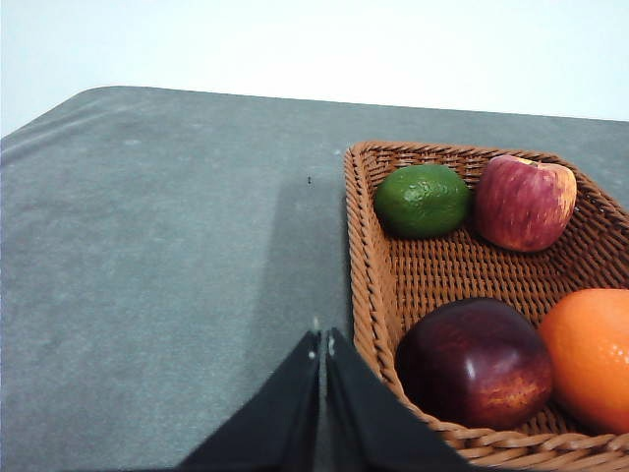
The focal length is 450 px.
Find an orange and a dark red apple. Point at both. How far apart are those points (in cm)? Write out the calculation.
Orange: pixel (589, 357), depth: about 20.4 cm
Dark red apple: pixel (477, 363), depth: about 18.9 cm
Offset in the image plane: about 5.6 cm
Depth offset = 20.4 - 18.9 = 1.5 cm
Total distance = sqrt(offset in the image plane^2 + depth offset^2) = sqrt(5.6^2 + 1.5^2) = 5.8 cm
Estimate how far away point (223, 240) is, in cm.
36.5
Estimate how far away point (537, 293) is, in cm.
31.8
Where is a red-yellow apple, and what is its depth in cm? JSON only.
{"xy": [524, 202], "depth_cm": 32.0}
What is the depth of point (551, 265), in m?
0.346
